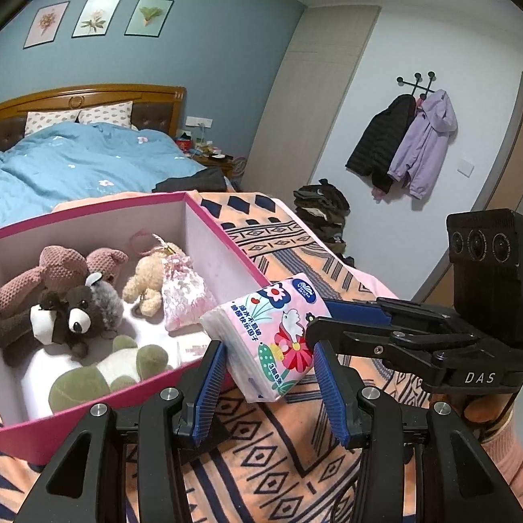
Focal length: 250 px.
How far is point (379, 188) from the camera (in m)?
1.38
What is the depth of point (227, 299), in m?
0.30
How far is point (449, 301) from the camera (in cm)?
122.4
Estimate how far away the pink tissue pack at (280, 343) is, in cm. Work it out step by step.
Actual size ≈ 5.1 cm
Opposite edges: (250, 293), (301, 378)
Apparent size = √((301 − 250)² + (378 − 293)²) = 99 px
Distance = focal length × actual size ÷ apparent size = 250 × 5.1 ÷ 99 = 12.9 cm
